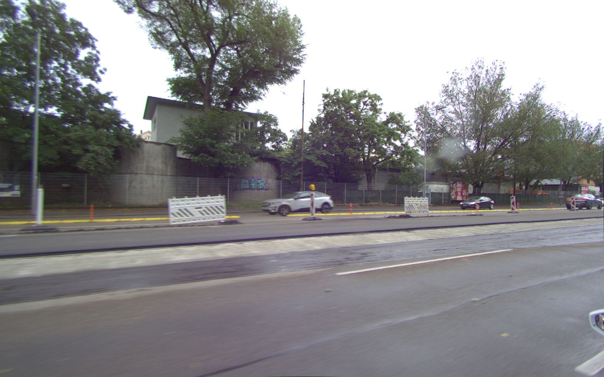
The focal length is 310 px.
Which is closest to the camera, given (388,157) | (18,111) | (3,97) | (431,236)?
(431,236)

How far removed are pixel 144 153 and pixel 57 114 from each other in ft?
20.3

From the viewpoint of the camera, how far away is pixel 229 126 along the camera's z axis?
29675mm

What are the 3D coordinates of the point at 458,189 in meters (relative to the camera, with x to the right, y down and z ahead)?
(21.12, -0.13, 42.50)

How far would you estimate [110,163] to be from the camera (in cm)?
2264

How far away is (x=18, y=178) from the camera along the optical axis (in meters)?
19.8

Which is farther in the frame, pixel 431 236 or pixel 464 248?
pixel 431 236

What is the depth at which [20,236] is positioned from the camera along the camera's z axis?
7.84 metres

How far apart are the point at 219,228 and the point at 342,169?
27.9 meters

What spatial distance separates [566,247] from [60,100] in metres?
28.3

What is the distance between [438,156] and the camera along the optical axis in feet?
138

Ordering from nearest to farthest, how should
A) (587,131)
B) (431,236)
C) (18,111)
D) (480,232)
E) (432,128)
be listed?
(431,236) < (480,232) < (18,111) < (432,128) < (587,131)

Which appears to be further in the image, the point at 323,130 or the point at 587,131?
the point at 587,131

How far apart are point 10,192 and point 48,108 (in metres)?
7.09

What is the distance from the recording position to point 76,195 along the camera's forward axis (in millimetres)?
23863

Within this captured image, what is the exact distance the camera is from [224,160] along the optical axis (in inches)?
989

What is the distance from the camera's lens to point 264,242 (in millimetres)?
8514

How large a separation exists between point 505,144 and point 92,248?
48138mm

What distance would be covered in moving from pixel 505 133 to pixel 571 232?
117ft

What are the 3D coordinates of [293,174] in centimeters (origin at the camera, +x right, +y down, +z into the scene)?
(-109, -157, 3146)

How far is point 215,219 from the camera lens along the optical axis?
13.2 m

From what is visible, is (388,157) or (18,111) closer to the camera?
(18,111)

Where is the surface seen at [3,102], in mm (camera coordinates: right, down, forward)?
(-20448, -5752, 21038)
